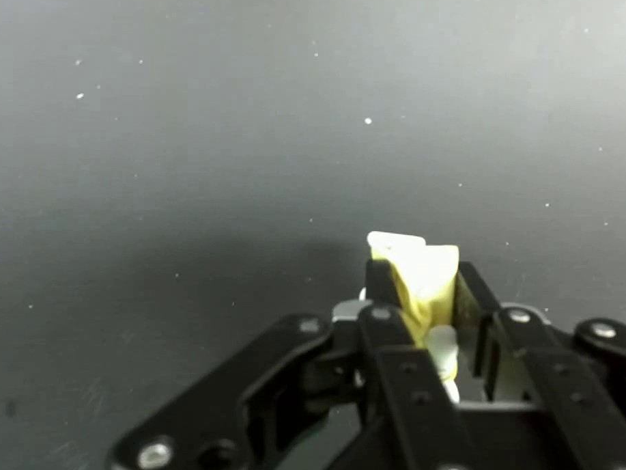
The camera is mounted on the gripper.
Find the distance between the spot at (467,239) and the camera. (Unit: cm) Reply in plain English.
I'd estimate 24.6 cm.
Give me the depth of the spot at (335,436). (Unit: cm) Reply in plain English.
Around 26.9 cm.
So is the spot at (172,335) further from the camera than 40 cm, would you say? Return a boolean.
False
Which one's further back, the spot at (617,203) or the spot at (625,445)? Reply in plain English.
That would be the spot at (617,203).
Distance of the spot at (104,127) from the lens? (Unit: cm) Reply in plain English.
Somewhere near 21.5 cm.
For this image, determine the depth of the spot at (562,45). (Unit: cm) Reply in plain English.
It's 22.6 cm away.
